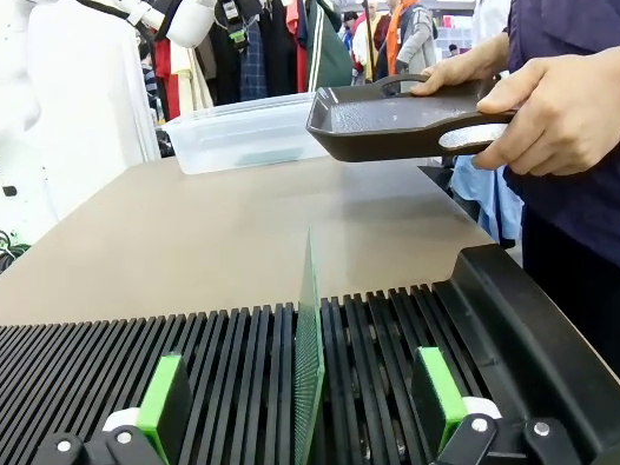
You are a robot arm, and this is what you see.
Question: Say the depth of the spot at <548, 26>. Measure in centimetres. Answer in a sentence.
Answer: Along the camera's viewing axis, the spot at <548, 26> is 36.2 centimetres out.

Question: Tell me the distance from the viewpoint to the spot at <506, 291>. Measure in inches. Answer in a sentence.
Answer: From the viewpoint of this photo, the spot at <506, 291> is 9.0 inches away.

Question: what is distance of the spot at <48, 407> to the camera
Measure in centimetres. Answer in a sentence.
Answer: The spot at <48, 407> sits 20.5 centimetres from the camera.

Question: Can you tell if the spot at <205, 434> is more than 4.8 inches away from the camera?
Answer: yes

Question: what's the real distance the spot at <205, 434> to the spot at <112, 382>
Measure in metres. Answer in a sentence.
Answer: Between the spot at <205, 434> and the spot at <112, 382>, the distance is 0.088 metres.

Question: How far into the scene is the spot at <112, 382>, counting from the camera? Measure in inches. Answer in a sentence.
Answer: The z-distance from the camera to the spot at <112, 382> is 9.1 inches.

